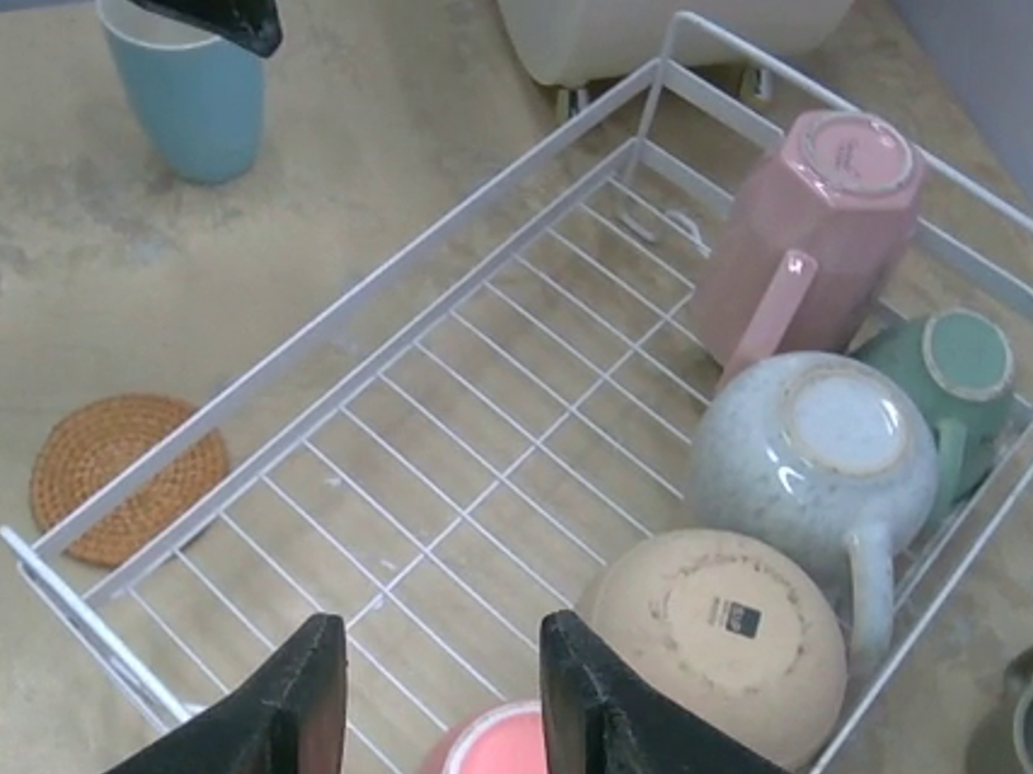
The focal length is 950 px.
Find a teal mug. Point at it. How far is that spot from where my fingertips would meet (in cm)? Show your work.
Where the fingertips would meet: pixel (441, 629), depth ≈ 15.0 cm
Teal mug: pixel (951, 359), depth ≈ 41.2 cm
Ahead = object depth − fingertip depth = 41.2 − 15.0 = 26.2 cm
Right of the fingertips ≈ 22.1 cm
Down from the fingertips ≈ -9.0 cm
Distance = √(ahead² + right² + down²) = √(26.2² + 22.1² + (-9.0)²) = 35.4 cm
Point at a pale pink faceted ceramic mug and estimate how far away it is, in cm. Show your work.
Pixel: (823, 223)
Edges: (731, 211), (875, 295)
Apparent size = √((875 − 731)² + (295 − 211)²) = 167 px
Actual size ≈ 7.4 cm
Distance = focal length × actual size ÷ apparent size = 950 × 7.4 ÷ 167 = 42.1 cm
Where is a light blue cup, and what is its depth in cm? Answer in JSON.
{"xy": [194, 85], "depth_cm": 50.6}
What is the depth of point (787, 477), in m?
0.358
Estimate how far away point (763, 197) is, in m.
0.408
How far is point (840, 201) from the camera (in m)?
0.384
